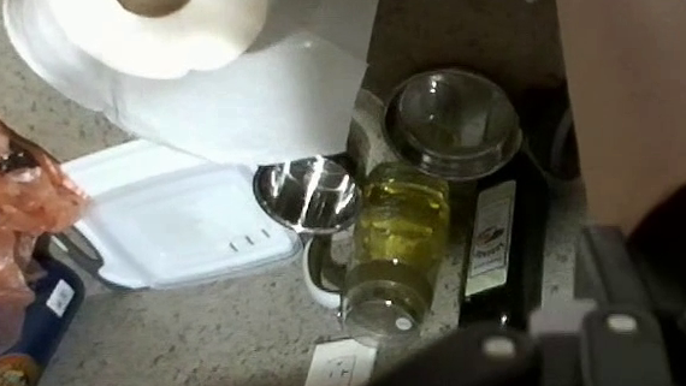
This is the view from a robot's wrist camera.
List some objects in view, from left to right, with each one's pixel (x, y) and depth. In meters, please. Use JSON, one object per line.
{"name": "white plastic lid", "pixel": [155, 215], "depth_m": 0.955}
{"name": "yellow oil bottle", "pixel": [401, 232], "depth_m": 0.828}

